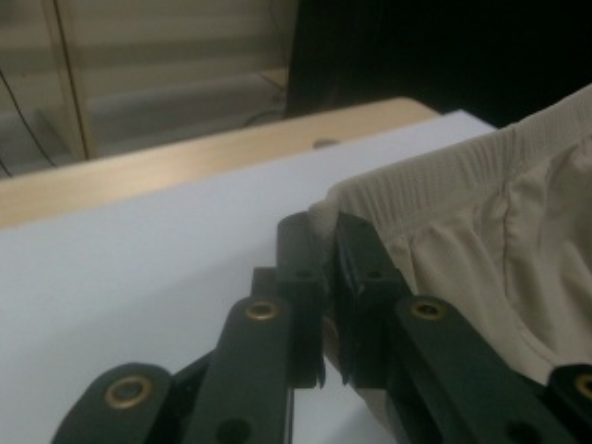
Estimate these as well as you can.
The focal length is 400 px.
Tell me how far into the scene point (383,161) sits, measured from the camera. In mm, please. About 479 mm.
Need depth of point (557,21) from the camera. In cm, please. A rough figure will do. About 95 cm.
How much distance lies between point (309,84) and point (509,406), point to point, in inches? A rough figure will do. About 63 in.
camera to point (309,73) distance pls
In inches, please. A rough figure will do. About 60 in.
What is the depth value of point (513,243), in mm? About 195 mm.
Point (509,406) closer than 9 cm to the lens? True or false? True.
